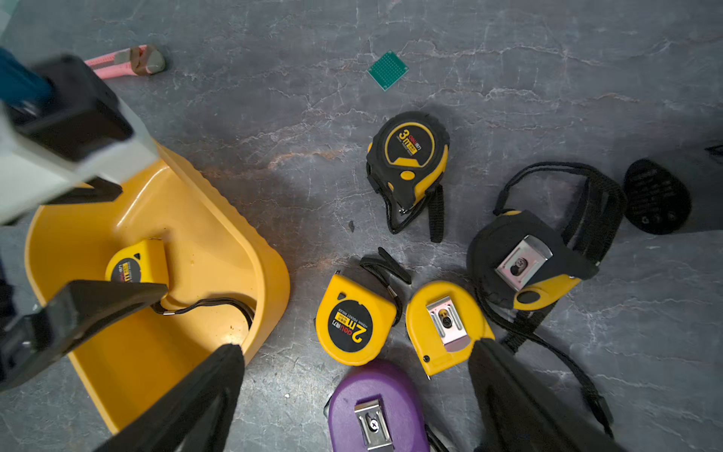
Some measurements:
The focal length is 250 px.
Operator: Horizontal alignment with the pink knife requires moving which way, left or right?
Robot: The pink knife lies to the gripper's left.
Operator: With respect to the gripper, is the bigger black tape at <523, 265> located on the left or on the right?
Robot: Compared with the jaws, the bigger black tape at <523, 265> is off to the right.
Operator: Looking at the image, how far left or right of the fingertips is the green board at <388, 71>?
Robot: Seen from the wrist camera, the green board is offset from the fingertips by 3 centimeters right.
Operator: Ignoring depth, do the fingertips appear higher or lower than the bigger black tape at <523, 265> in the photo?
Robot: In the photo, the fingertips appear lower than the bigger black tape at <523, 265>.
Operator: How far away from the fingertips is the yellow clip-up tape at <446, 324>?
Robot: The distance from the fingertips to the yellow clip-up tape at <446, 324> is 11 centimeters.
